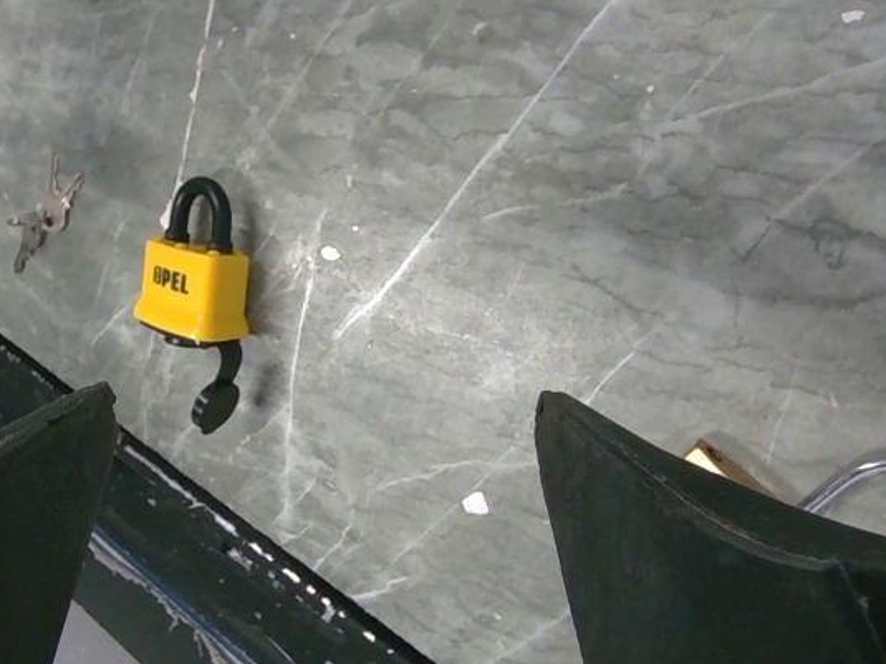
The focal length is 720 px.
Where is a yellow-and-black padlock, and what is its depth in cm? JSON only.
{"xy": [192, 300], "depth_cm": 28.1}
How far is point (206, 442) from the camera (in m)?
0.333
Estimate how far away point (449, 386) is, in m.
0.257
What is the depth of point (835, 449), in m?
0.194
